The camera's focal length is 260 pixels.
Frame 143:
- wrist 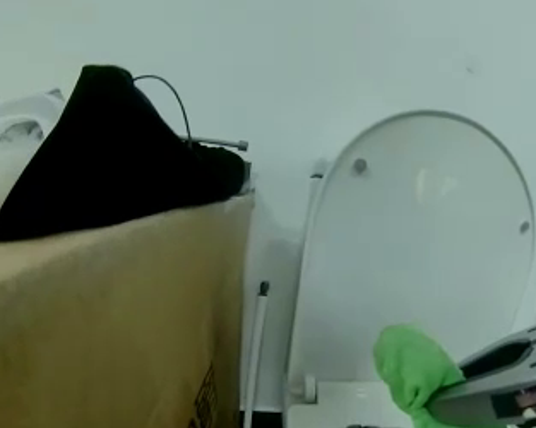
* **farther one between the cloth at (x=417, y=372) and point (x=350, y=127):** point (x=350, y=127)
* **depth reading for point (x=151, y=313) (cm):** 15.4
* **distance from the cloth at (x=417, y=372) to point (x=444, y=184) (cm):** 24.4
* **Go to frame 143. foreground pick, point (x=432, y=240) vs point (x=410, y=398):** point (x=410, y=398)
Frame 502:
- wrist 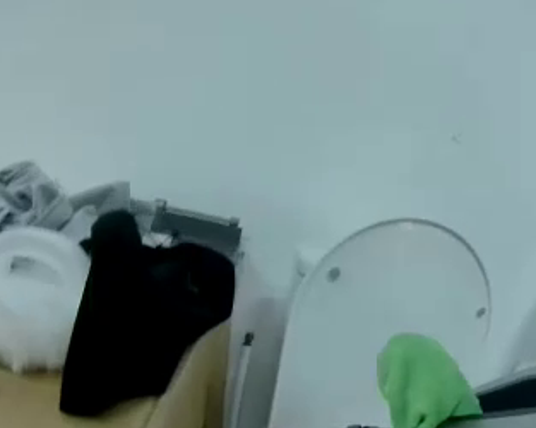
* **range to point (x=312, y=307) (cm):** 32.4
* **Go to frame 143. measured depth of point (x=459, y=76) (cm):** 48.0
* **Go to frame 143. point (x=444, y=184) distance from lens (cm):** 28.4
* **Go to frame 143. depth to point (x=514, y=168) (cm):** 27.5
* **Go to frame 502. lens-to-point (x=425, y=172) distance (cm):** 53.5
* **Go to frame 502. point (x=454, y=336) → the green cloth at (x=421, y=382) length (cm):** 29.7
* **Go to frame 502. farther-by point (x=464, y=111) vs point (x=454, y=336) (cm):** 20.8
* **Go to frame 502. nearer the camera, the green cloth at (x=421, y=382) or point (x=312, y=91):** green cloth at (x=421, y=382)
